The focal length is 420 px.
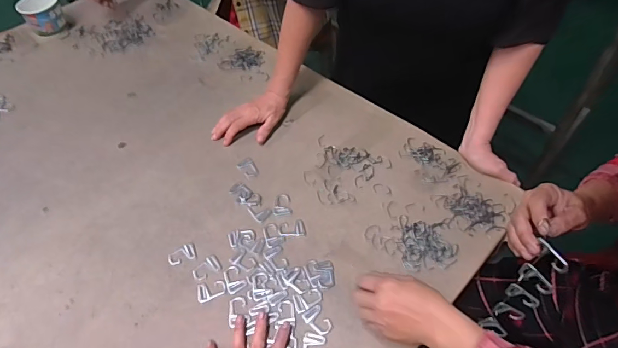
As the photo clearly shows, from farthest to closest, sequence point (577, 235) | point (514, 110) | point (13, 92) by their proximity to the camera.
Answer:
point (514, 110) > point (13, 92) > point (577, 235)

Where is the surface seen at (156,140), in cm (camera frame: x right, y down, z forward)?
(-30.7, -6.8, 84.2)

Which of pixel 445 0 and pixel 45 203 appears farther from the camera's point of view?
pixel 45 203

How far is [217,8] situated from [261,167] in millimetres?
796

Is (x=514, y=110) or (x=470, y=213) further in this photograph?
(x=514, y=110)

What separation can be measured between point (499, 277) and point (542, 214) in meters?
0.367

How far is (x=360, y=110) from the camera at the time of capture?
0.852 meters

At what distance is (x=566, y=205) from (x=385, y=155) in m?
0.334

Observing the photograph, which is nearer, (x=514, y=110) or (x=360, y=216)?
(x=360, y=216)

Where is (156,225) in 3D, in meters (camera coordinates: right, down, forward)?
(-0.259, 0.088, 0.711)

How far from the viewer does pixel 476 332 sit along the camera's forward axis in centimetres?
45.4

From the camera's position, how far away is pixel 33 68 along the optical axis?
1.027 meters

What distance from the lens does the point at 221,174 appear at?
77.0cm

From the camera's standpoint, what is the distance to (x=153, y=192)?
75.8 centimetres

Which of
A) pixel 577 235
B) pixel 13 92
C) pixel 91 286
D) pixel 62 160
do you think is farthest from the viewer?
pixel 13 92

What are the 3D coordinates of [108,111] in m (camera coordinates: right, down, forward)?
(-0.433, -0.135, 0.901)

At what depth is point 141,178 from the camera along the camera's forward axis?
78.6 centimetres

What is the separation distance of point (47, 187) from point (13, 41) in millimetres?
579

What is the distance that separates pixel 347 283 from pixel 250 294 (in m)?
0.144

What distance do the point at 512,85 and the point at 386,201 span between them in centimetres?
28.7

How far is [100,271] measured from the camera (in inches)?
26.11

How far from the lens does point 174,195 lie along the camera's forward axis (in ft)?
2.462

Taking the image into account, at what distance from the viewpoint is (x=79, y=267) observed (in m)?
0.669
